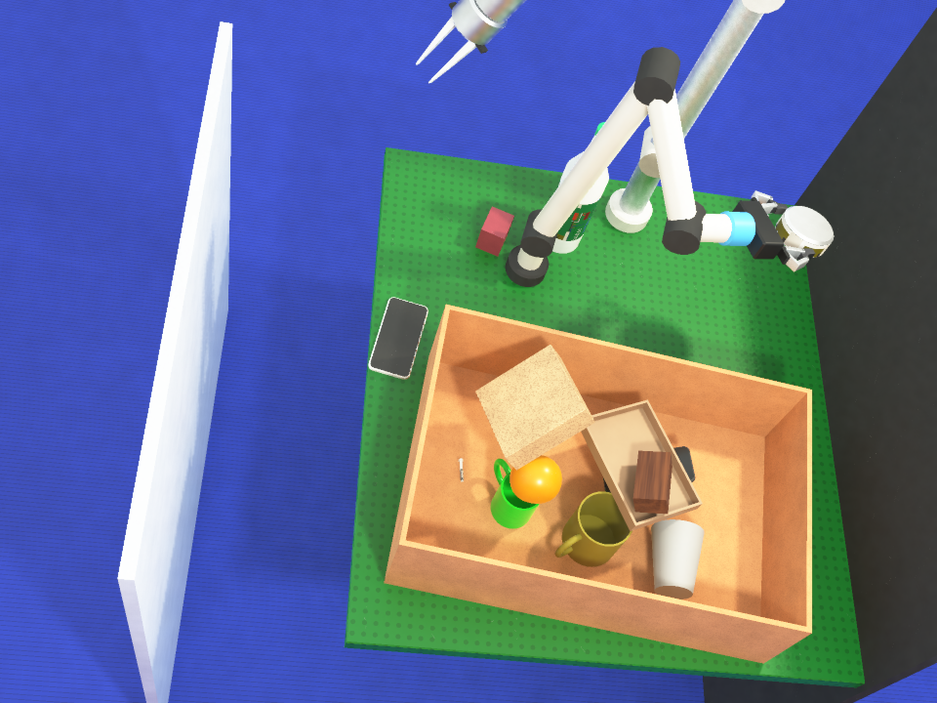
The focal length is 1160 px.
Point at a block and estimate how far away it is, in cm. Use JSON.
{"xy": [495, 231], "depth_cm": 202.7}
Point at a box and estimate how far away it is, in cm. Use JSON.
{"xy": [534, 407], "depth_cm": 171.3}
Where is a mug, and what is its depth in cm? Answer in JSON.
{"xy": [599, 526], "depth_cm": 184.4}
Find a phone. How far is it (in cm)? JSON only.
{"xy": [398, 338], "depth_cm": 194.2}
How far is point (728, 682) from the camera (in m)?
2.328
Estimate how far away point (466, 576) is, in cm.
166.3
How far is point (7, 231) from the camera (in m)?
2.676
